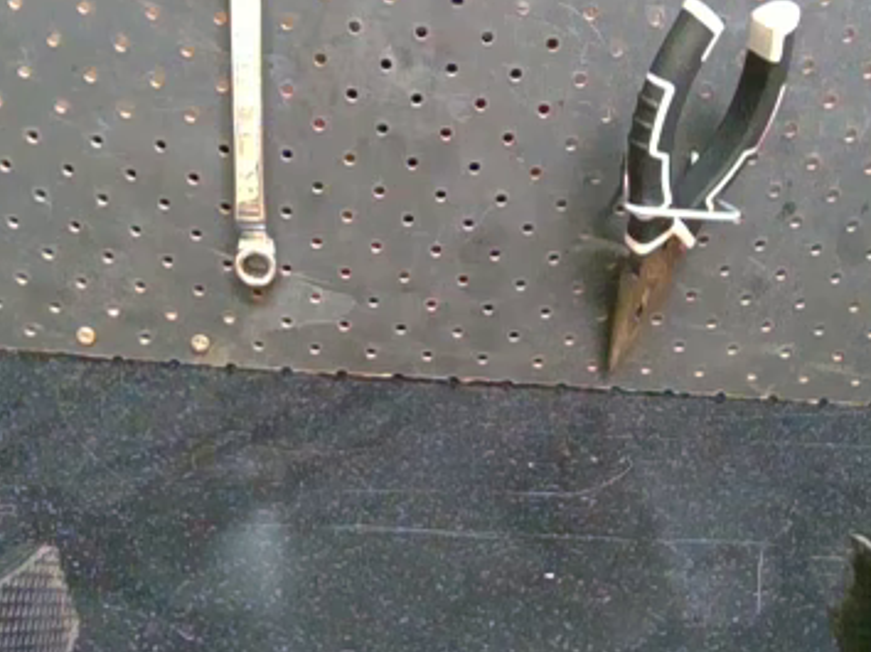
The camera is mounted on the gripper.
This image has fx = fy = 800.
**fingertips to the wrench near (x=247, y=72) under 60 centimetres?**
Yes.

